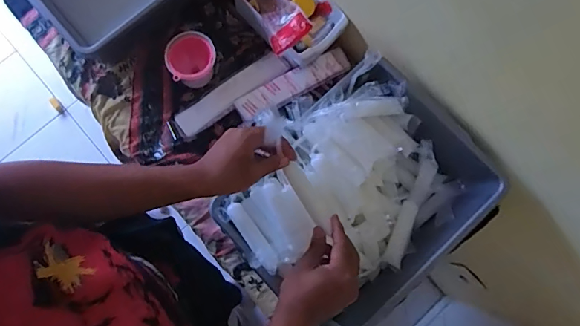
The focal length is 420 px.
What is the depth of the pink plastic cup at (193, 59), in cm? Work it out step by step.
Edges: (192, 30), (192, 88)
True size ≈ 10.5 cm
Size in the image = 88 − 30 = 58 px
Depth = focal length × true size / size in the image = 420 × 10.5 / 58 = 76.0 cm
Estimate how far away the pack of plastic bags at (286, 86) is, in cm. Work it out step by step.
Edges: (239, 113), (347, 57)
True size ≈ 22.7 cm
Size in the image = √((347 − 239)² + (113 − 57)²) = 122 px
Depth = focal length × true size / size in the image = 420 × 22.7 / 122 = 78.1 cm
